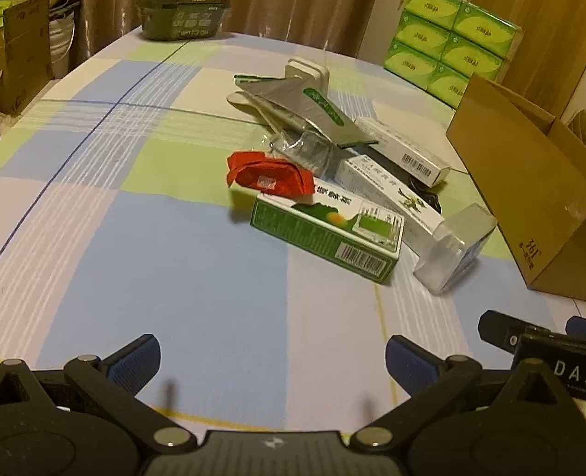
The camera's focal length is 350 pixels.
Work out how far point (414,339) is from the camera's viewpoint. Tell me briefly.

Around 0.23 metres.

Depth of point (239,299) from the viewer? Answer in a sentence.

I'd say 0.22 metres.

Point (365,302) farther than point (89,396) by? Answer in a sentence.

Point (365,302) is 0.18 metres farther back.

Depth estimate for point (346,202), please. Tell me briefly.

Looks like 0.27 metres.

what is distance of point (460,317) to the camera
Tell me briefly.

Around 0.25 metres.

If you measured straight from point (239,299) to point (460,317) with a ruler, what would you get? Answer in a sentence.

It comes to 0.18 metres.

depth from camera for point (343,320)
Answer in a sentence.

I'd estimate 0.23 metres.

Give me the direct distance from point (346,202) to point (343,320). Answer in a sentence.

That's roughly 0.09 metres.

